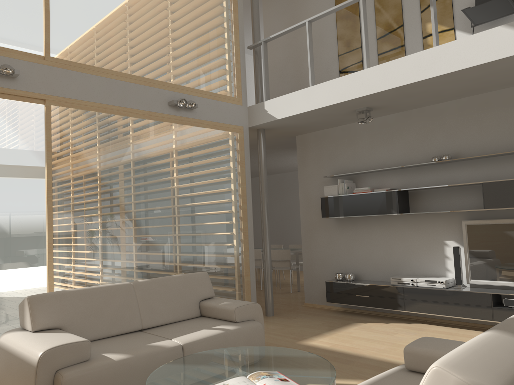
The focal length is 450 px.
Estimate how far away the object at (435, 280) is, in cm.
537.3
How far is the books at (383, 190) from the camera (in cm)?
585.5
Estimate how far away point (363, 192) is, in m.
6.042
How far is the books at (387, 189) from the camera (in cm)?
584.4
